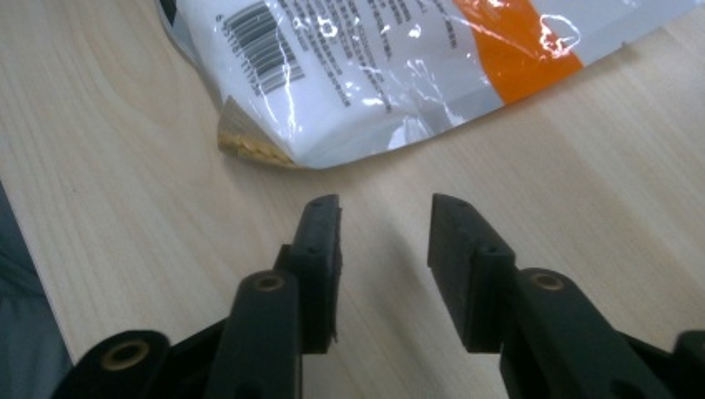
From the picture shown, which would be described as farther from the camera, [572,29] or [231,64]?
[572,29]

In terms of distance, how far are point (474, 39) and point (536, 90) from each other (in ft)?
0.105

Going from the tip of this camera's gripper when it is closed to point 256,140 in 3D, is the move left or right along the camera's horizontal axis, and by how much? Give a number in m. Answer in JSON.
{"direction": "left", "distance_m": 0.040}

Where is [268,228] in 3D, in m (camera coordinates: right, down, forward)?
(-0.029, 0.010, 0.128)

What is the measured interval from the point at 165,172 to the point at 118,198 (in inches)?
0.74

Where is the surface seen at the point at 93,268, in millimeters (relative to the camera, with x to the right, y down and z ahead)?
(-89, 24, 123)

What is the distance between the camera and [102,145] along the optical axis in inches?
5.43

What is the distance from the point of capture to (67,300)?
12.0 centimetres

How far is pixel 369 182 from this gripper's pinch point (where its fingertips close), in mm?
25

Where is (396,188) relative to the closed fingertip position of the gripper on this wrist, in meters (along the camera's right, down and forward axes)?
(0.008, -0.010, 0.021)

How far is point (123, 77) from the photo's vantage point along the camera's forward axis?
14.8 centimetres

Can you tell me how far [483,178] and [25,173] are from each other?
17.1 centimetres

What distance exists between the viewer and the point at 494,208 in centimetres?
13.1

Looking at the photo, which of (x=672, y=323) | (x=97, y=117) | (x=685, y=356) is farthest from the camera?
(x=97, y=117)

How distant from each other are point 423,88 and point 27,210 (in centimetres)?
15.1

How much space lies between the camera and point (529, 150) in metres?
0.138

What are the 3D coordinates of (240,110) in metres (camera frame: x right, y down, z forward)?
(-0.037, -0.030, 0.120)

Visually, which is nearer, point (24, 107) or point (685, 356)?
point (685, 356)

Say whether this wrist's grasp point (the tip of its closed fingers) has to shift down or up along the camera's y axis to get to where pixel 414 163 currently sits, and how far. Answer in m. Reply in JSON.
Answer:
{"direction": "up", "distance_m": 0.020}

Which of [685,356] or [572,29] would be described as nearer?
[685,356]

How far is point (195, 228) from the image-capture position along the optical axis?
0.128 m

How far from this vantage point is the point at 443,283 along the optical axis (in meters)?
0.087

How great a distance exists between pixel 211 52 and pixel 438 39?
82mm

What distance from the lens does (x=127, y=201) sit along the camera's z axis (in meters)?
0.131

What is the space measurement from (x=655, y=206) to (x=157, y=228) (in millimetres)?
180

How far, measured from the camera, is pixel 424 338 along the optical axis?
11.7cm

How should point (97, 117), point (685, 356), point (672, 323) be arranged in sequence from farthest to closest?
point (97, 117), point (672, 323), point (685, 356)
